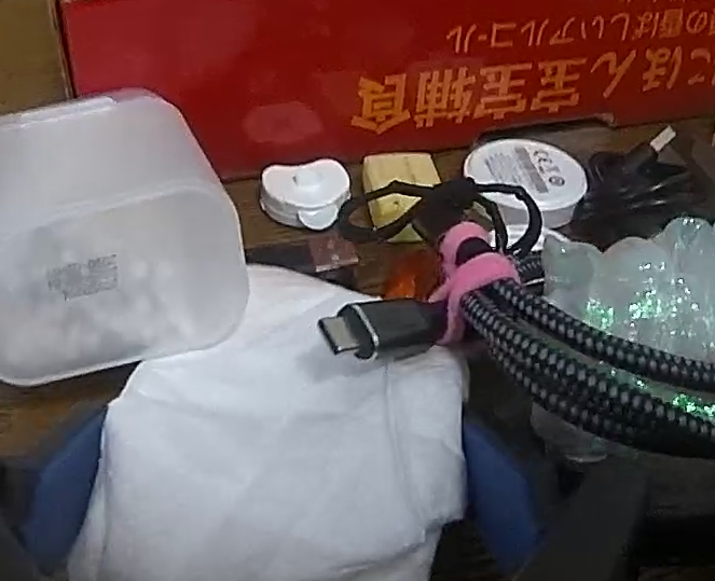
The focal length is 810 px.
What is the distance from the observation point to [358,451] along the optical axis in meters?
0.14

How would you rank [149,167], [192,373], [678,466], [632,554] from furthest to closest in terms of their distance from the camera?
[149,167], [192,373], [678,466], [632,554]

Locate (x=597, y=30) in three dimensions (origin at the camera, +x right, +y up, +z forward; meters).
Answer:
(0.084, 0.087, 0.258)

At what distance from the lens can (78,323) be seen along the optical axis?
0.16 m

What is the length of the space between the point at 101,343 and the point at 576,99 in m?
0.19

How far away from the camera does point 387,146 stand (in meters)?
0.27

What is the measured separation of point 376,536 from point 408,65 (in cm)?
16.2

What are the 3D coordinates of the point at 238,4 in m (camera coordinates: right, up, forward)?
(-0.033, 0.081, 0.216)

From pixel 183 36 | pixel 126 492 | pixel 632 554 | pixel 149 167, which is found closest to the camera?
pixel 632 554

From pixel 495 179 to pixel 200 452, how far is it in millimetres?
149

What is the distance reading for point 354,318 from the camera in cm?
14.8

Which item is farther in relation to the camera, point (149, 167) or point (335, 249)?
point (335, 249)

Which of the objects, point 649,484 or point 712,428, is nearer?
point 649,484

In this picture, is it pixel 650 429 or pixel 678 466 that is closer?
pixel 678 466

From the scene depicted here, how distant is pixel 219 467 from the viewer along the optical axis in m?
0.13

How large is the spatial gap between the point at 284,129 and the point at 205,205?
9.1cm

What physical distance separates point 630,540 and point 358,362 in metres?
0.07

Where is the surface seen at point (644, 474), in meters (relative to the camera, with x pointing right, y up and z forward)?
(0.038, -0.025, 0.100)

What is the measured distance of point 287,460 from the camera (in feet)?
0.44

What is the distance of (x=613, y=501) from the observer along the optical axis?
9.1 centimetres

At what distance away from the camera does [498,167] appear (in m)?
0.25

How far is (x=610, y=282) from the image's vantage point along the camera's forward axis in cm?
15.9

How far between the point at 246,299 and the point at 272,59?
0.305 ft
